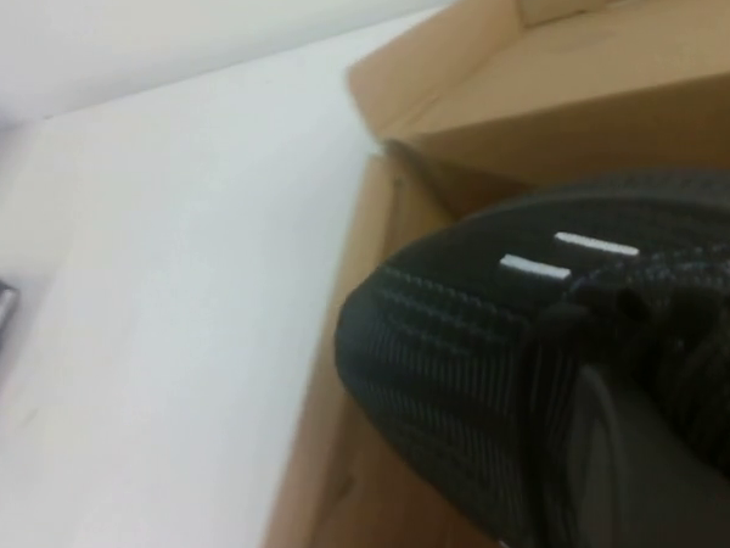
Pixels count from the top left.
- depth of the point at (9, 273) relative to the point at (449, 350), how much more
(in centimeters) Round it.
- 57 centimeters.
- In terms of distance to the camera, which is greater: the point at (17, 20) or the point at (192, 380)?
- The point at (17, 20).
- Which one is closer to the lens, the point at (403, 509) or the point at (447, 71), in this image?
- The point at (403, 509).
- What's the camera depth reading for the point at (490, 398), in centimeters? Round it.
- 14 centimeters.
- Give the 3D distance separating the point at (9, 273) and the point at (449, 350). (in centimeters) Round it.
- 68 centimeters.
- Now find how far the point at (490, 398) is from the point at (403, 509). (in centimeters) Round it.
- 22 centimeters.
